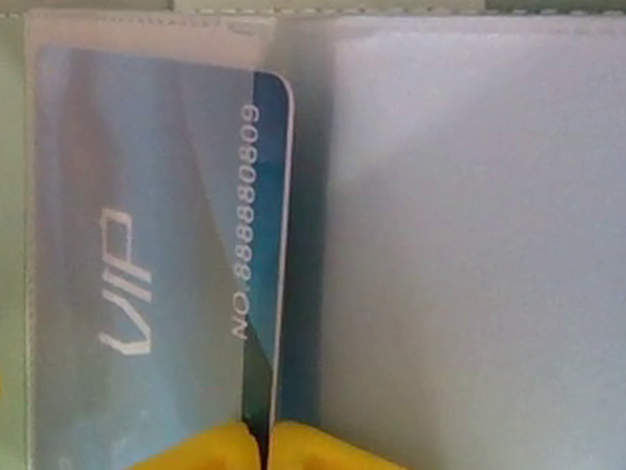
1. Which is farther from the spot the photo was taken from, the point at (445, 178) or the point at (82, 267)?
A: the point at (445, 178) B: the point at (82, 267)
B
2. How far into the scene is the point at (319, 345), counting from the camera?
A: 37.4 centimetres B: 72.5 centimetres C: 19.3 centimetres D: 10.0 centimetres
D
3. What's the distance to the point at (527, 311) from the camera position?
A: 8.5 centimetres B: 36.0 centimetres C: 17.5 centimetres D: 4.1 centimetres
A
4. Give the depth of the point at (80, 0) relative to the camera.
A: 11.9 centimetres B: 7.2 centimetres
A
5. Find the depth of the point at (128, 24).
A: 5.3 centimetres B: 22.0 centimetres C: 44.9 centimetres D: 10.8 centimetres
D
